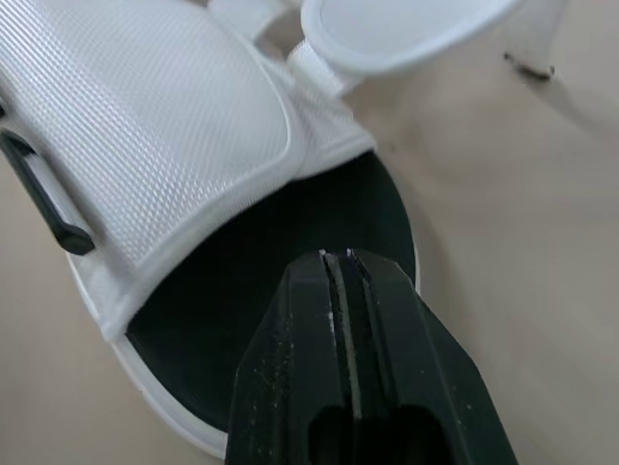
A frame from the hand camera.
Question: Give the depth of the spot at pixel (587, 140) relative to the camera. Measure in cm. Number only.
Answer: 18.6

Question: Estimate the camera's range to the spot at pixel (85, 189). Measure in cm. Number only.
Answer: 10.6

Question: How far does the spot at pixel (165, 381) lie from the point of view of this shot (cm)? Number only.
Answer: 9.9

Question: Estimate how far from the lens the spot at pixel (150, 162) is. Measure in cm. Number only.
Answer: 10.6

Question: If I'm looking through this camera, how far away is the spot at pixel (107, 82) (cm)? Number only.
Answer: 11.5

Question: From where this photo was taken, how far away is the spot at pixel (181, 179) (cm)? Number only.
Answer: 10.3

